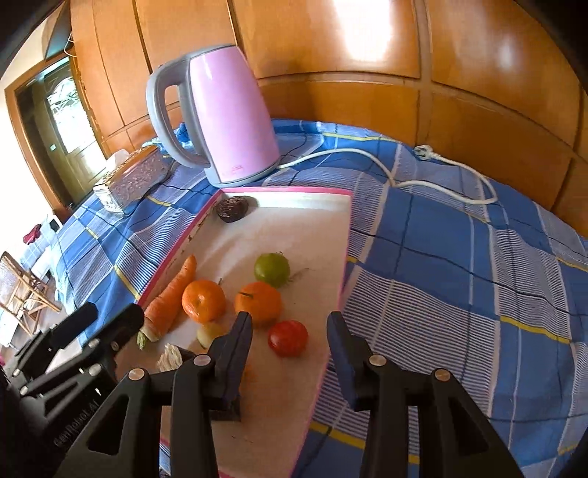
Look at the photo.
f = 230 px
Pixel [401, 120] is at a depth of 34.5 cm.
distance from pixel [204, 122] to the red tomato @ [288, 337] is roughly 30.7 cm
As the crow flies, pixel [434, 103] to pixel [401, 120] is 8.3 cm.
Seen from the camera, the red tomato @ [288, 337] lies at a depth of 16.1 cm.
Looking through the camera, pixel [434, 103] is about 28.3 cm away.
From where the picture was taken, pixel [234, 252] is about 25.9 cm away.
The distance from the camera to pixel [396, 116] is 34.3 cm.
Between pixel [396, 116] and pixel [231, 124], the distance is 31.1 cm.
